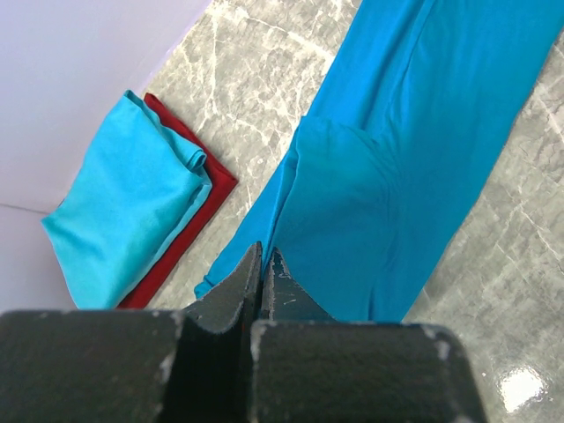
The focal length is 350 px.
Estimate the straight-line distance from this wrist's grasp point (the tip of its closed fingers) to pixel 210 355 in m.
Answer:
0.10

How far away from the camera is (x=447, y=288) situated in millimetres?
306

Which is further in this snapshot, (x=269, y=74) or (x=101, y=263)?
(x=269, y=74)

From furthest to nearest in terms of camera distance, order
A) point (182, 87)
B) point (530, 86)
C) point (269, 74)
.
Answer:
1. point (182, 87)
2. point (269, 74)
3. point (530, 86)

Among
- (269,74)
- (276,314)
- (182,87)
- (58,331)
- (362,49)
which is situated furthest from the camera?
(182,87)

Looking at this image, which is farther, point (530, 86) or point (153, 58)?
point (153, 58)

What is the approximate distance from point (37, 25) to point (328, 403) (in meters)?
0.58

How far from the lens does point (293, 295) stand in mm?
90

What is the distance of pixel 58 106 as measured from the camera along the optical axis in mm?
525

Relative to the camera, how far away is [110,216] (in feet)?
1.39

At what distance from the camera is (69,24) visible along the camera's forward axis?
457 mm

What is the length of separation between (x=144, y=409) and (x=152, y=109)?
1.718 ft

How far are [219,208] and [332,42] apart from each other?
24.5 cm

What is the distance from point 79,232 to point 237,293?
1.479ft

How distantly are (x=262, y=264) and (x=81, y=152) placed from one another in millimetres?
606

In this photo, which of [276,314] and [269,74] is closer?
[276,314]

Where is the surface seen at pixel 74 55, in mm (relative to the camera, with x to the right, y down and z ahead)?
(-295, -225, 487)

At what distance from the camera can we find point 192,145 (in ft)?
1.39

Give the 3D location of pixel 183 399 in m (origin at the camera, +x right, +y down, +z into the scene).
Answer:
(-0.011, 0.022, 0.040)

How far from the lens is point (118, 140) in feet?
1.47

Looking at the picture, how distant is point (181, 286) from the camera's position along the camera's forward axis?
0.45m

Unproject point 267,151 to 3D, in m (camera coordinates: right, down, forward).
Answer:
(-0.016, -0.077, 0.426)

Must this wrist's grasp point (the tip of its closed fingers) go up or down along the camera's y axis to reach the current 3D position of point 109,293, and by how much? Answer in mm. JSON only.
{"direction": "down", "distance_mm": 77}

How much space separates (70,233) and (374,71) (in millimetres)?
445

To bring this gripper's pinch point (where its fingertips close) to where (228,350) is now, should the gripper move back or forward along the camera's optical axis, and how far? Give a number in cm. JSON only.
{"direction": "back", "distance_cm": 10.1}

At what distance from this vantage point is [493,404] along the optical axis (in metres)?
0.28

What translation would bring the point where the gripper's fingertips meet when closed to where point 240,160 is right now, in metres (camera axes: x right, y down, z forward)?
(-0.046, -0.086, 0.294)
